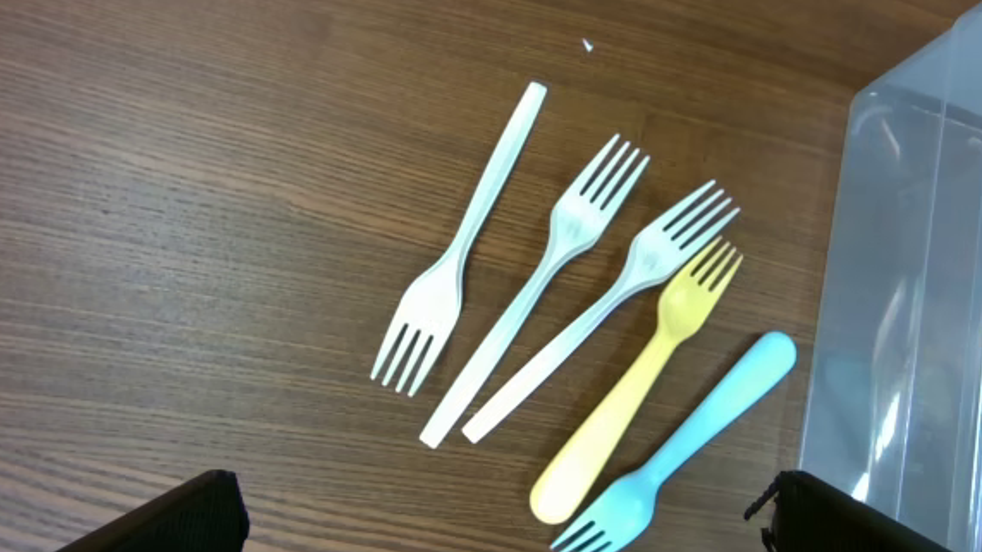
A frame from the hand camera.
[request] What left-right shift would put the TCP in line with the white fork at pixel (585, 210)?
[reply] right by 37 millimeters
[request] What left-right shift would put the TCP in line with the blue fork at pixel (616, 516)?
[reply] right by 48 millimeters
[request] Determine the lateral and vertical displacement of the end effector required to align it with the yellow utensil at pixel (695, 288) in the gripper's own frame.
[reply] right by 92 millimeters and down by 44 millimeters
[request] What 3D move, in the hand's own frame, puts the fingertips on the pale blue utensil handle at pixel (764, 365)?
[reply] right by 126 millimeters, down by 78 millimeters and forward by 163 millimeters
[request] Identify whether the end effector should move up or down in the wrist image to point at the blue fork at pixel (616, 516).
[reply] down
